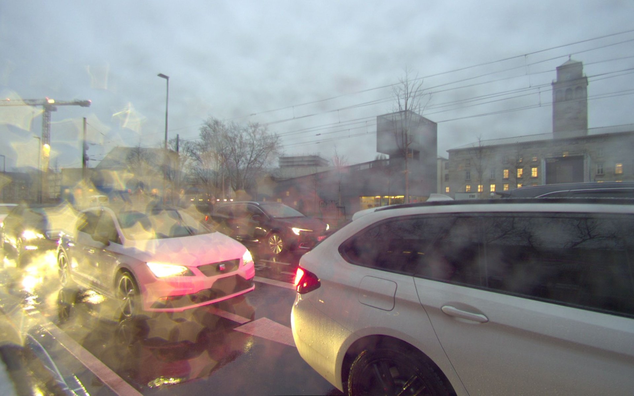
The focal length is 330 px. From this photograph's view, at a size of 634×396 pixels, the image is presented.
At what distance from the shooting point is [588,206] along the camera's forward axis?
5.16 ft

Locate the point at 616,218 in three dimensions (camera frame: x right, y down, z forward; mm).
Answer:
(1373, 95, 1486)

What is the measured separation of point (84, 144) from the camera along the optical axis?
33693 mm

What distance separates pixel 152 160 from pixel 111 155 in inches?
1368

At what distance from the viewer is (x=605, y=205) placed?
5.01 feet

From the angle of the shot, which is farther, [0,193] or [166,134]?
[0,193]

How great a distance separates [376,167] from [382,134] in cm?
440

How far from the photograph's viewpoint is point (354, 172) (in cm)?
4784

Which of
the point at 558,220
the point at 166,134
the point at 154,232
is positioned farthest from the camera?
the point at 166,134

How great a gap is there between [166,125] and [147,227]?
14663mm

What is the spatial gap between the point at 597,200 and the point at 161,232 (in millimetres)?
6064

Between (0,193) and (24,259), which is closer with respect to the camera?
(24,259)

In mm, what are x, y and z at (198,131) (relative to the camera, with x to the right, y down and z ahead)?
(-26306, -14728, 76579)

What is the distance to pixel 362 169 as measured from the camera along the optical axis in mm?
46830

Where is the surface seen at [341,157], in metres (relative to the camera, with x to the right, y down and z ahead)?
(2.33, -2.98, 25.92)

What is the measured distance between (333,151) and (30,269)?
65.9 ft

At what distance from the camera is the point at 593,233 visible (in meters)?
1.59

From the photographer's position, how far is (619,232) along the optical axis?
1504 millimetres

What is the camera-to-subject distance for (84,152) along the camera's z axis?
1325 inches

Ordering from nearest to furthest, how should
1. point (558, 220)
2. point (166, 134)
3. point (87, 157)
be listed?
1. point (558, 220)
2. point (166, 134)
3. point (87, 157)

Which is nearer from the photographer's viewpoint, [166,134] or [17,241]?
[17,241]

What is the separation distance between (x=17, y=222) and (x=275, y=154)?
71979 mm

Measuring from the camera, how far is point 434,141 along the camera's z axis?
159 ft
